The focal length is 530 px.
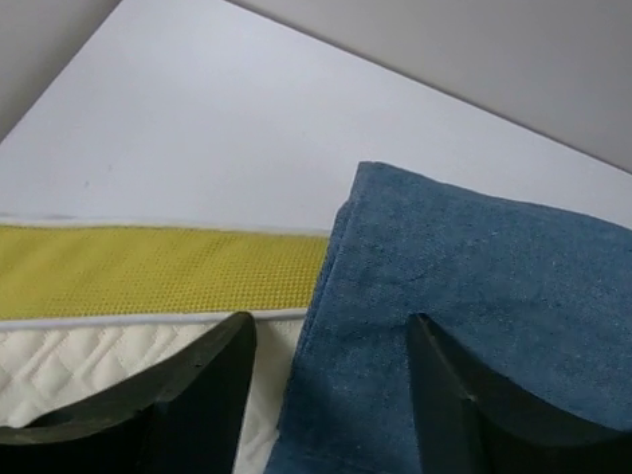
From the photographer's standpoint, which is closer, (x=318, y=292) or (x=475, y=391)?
(x=475, y=391)

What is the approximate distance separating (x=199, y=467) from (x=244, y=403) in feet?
0.115

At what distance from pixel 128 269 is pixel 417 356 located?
0.099 metres

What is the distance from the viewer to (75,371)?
15.7 cm

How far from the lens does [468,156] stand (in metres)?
0.499

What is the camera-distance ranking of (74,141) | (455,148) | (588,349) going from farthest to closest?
(74,141) → (455,148) → (588,349)

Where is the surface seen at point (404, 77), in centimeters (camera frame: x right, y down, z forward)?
(9.1, -16.6, 55.1)

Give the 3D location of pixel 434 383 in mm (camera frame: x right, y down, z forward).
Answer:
(23, 29, 101)

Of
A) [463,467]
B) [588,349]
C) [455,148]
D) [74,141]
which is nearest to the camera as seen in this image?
[463,467]

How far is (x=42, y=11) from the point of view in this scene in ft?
2.135

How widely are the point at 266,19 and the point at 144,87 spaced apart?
163 mm

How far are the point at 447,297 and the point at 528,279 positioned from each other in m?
0.024

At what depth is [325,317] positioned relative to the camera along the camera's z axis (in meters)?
0.145

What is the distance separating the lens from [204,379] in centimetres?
9.9

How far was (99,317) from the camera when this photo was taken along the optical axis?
0.161 m

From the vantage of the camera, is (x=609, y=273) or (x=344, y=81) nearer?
(x=609, y=273)

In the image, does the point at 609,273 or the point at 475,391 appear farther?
the point at 609,273

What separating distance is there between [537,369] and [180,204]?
1.534 feet

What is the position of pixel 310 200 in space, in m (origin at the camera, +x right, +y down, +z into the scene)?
(-0.006, -0.035, 0.522)

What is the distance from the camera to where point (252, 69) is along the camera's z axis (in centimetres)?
59.9

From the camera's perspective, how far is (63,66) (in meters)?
0.687

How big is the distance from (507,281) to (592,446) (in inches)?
4.41

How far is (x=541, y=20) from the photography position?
369mm
